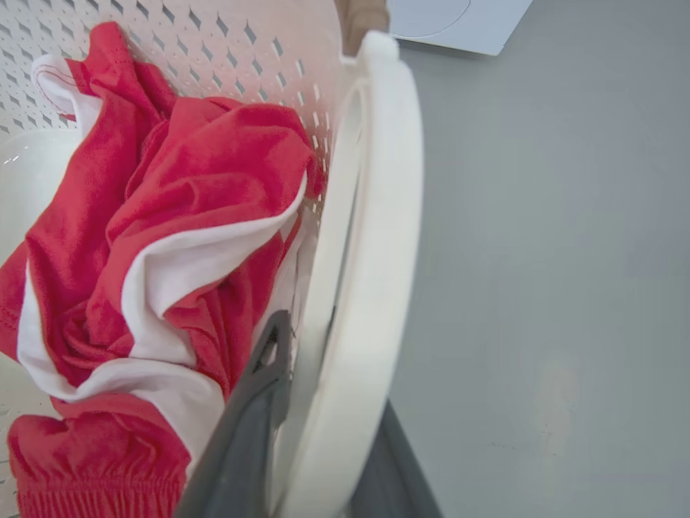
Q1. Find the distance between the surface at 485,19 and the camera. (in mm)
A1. It's 221 mm away.

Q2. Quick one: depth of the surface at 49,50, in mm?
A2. About 158 mm.

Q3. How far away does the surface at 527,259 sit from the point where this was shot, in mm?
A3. Its depth is about 197 mm.

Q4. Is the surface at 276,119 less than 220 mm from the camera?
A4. Yes

